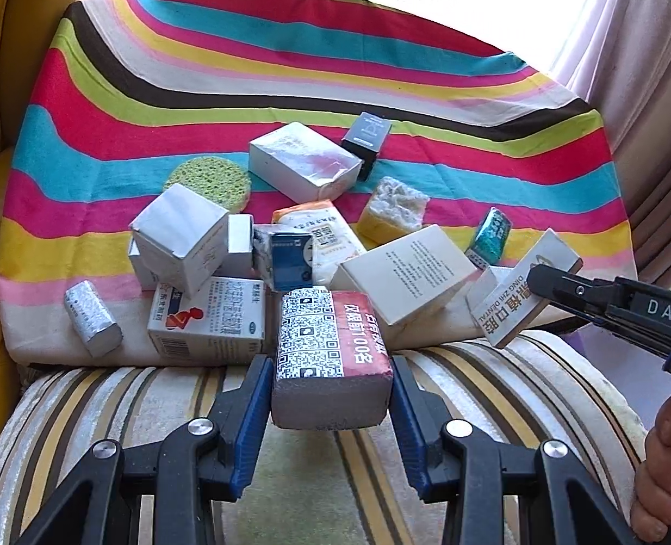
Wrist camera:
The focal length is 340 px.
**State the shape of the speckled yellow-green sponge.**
Round, like a disc

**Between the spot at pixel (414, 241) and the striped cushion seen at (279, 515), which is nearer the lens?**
striped cushion seen at (279, 515)

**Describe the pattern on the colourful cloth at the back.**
Multicoloured stripes

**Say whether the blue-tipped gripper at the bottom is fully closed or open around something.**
Open around a box

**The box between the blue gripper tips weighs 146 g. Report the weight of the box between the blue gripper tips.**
The box between the blue gripper tips weighs 146 g.

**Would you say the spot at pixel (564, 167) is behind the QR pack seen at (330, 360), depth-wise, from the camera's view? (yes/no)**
Yes

